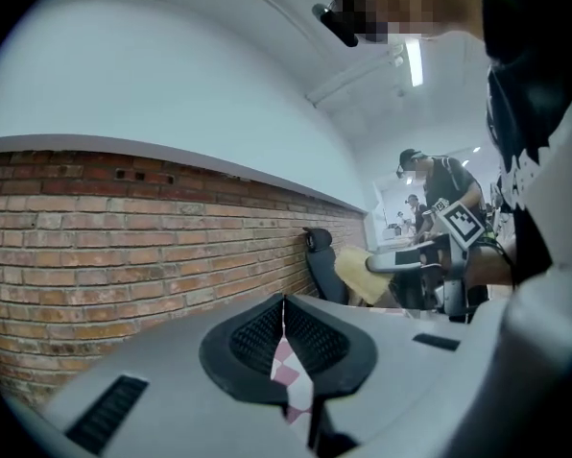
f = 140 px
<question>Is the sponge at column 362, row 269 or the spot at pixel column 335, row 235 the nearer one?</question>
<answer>It looks like the sponge at column 362, row 269 is nearer.</answer>
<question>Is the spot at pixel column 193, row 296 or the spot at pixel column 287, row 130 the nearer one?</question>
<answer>It looks like the spot at pixel column 193, row 296 is nearer.</answer>
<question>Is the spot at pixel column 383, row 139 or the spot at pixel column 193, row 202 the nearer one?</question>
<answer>It looks like the spot at pixel column 193, row 202 is nearer.</answer>
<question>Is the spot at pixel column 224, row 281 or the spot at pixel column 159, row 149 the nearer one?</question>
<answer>It looks like the spot at pixel column 159, row 149 is nearer.</answer>
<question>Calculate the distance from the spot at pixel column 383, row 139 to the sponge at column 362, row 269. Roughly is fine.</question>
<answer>Looks like 3671 mm.</answer>
